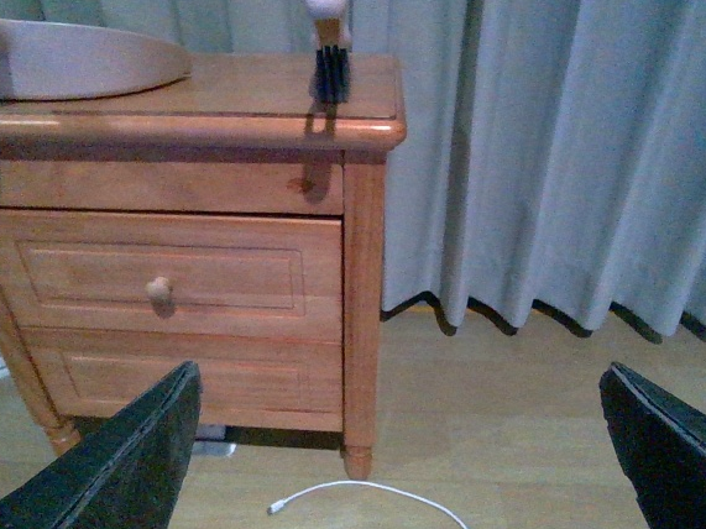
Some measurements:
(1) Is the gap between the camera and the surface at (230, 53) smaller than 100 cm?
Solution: Yes
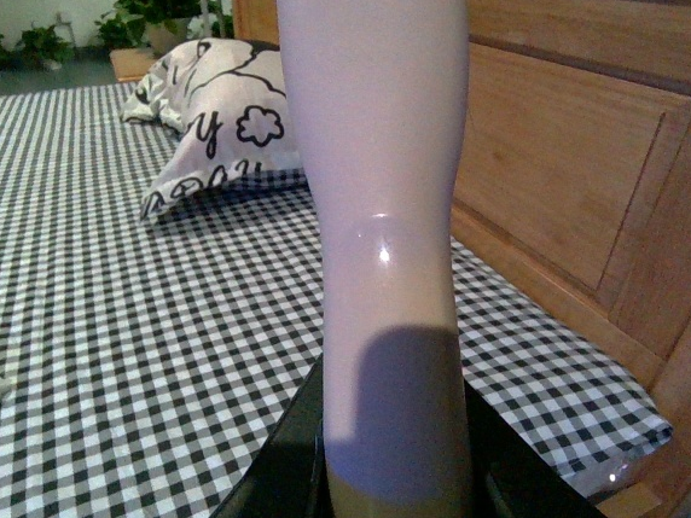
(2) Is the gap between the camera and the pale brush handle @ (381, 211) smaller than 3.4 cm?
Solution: No
